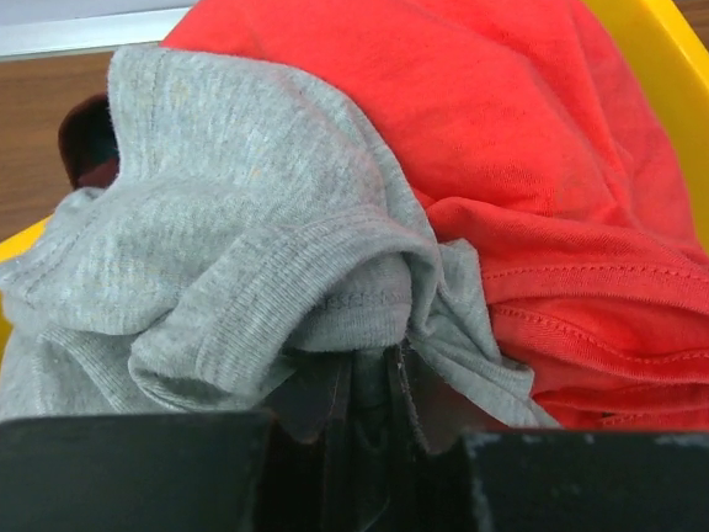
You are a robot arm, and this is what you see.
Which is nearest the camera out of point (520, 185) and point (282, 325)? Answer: The closer one is point (282, 325).
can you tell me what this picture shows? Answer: a dark gripper is at a pile of clothes, mainly grey and red, in a yellow container on a brown wood-look surface.
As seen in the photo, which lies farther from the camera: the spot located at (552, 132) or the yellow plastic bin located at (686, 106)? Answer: The yellow plastic bin.
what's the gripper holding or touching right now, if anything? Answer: a grey piece of fabric
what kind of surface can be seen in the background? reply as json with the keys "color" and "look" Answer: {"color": "brown", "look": "wood grain"}
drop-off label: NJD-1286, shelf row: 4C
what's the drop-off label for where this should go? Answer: NJD-1286
